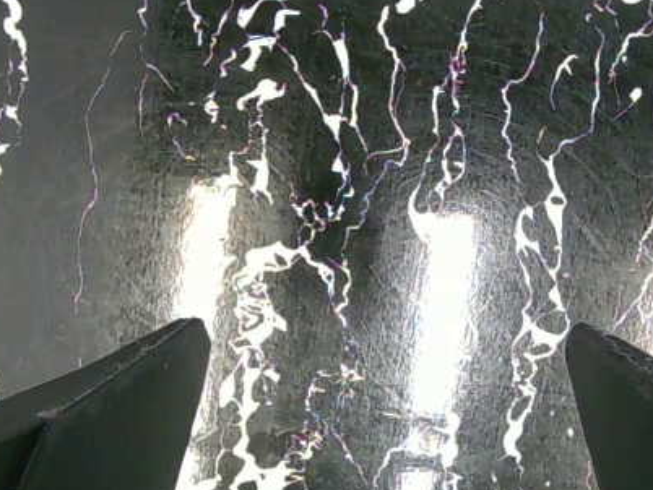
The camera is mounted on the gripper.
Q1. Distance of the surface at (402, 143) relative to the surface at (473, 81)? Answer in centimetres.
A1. about 4.5 centimetres

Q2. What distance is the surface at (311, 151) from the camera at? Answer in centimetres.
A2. about 30.3 centimetres

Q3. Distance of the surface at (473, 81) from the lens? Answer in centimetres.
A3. about 30.0 centimetres

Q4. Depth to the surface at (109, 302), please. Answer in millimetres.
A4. about 309 millimetres

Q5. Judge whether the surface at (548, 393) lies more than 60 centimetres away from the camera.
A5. no

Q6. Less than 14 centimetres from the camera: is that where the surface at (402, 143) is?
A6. no

